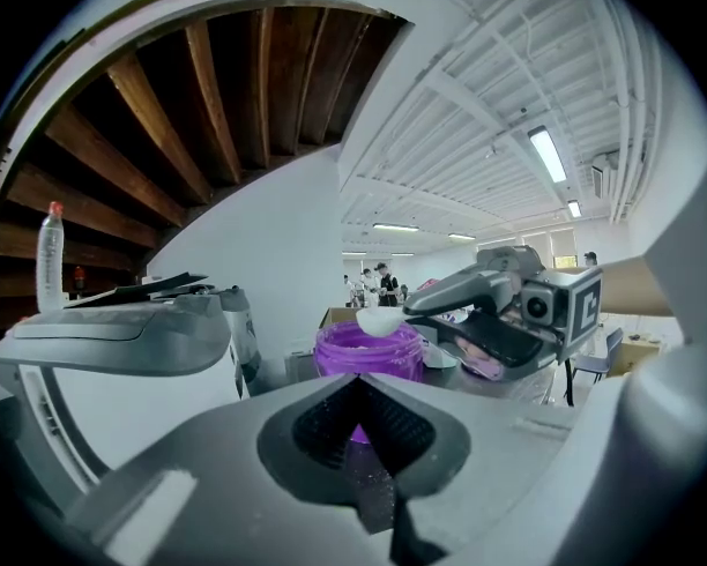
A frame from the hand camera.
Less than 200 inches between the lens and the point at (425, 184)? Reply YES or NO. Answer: YES
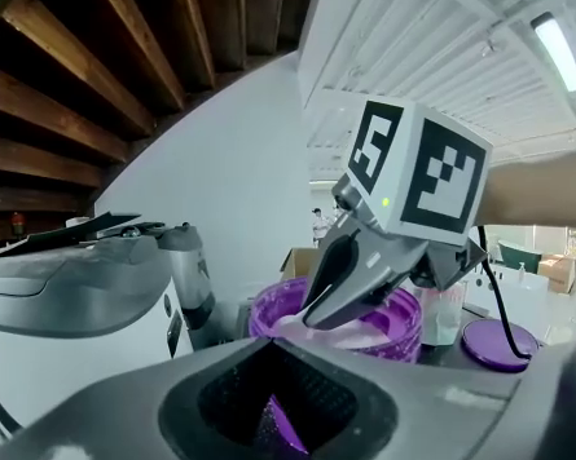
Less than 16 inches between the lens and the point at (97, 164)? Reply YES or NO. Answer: NO
